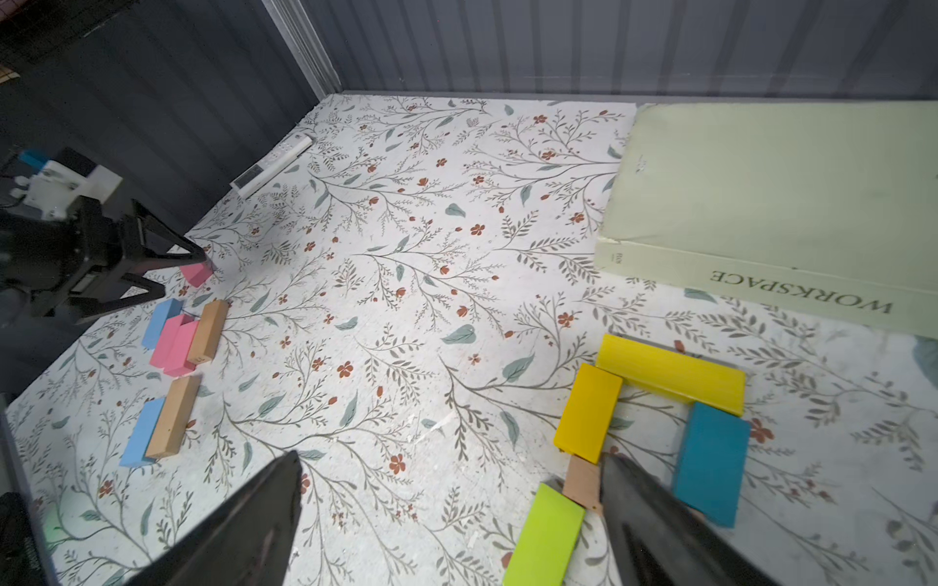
### If you stood in front of the camera facing into its lens, which hand would be on the side of the pale green book: right or left?
left

### If this photo were flipped upside down, would the long yellow block at (669, 373) appear above the pale green book?
yes

### Which is nearer to bumping into the top border of the picture: the pale green book or the orange-yellow?
the pale green book

### Of the left or right border of the picture, which does the pale green book sit away from?
left

### With the camera's rightward direction counted as positive, is the sideways correction the gripper needs to line up with the long yellow block at (669, 373) positive or negative?
positive

### To grab the long yellow block at (669, 373), should the operator jog the gripper to the left or right, as seen in the camera image?
right

